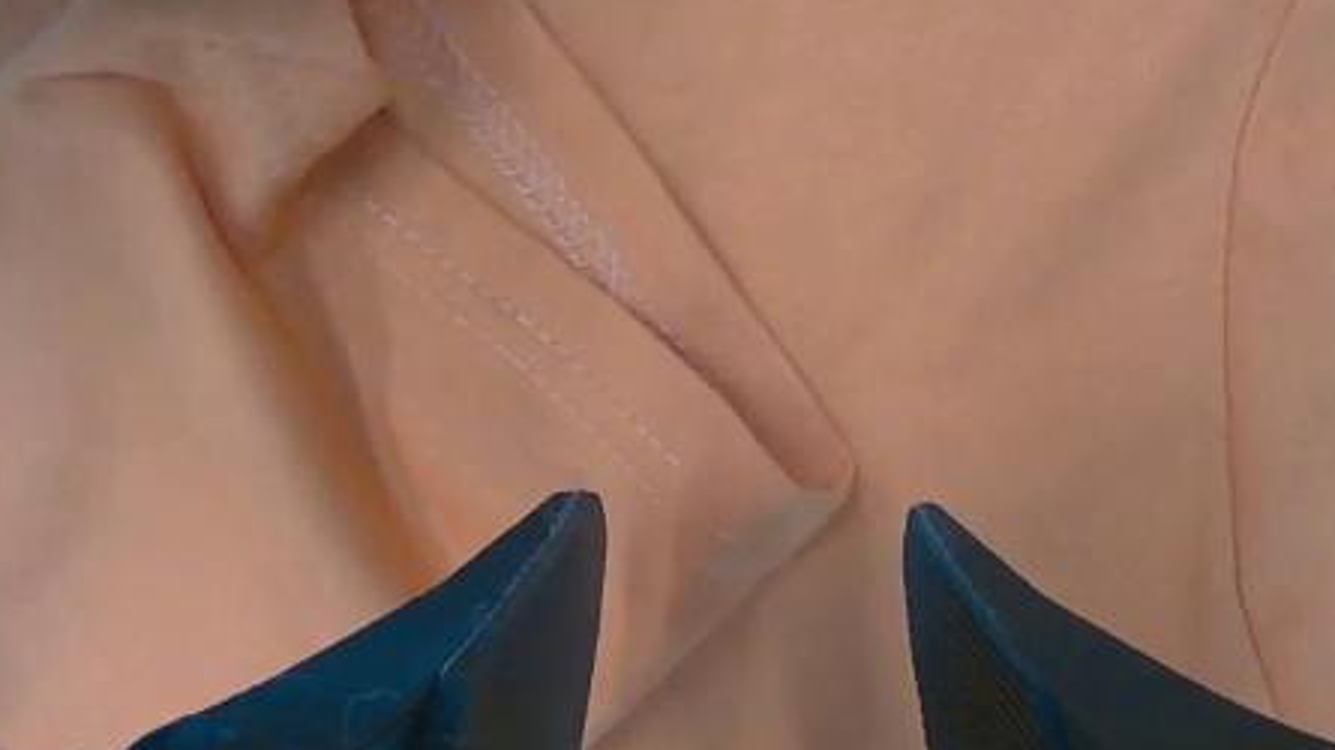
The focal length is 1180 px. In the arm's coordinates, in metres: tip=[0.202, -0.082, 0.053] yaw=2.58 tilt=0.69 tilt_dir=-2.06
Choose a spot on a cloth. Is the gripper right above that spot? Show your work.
Cloth: pixel (1123, 106)
Spot straight below the gripper: (765, 444)
Gap right in the picture ≈ 0.054 m
Gap up in the picture ≈ 0.054 m
Picture right, in the arm's axes = (cos(yaw), sin(yaw)) = (cos(2.58), sin(2.58)) = (-0.846, 0.533)
Picture up, in the arm's axes = (-sin(yaw), cos(yaw)) = (-0.533, -0.846)
Move = gap right * picture right + gap up * picture up = 0.054 * (-0.846, 0.533) + 0.054 * (-0.533, -0.846) = (-0.074, -0.017) m
Target = tip + move = (0.202, -0.082) + (-0.074, -0.017) = (0.128, -0.099) m
Distance to move = sqrt((-0.074)^2 + (-0.017)^2) = 0.076 m
Lined up (within 0.02 m)? 0.076 >= 0.02, so no
